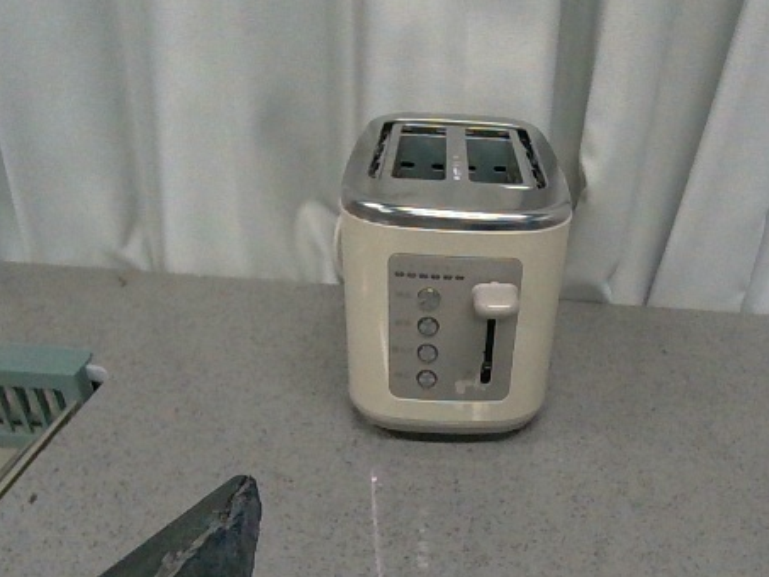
[INFO] sideways offset of the cream toaster @ (481, 350) from fingertips: 0.003 m to the left.
[INFO] the cream toaster @ (481, 350) ahead of fingertips along the gripper's pointing direction: 0.325 m.
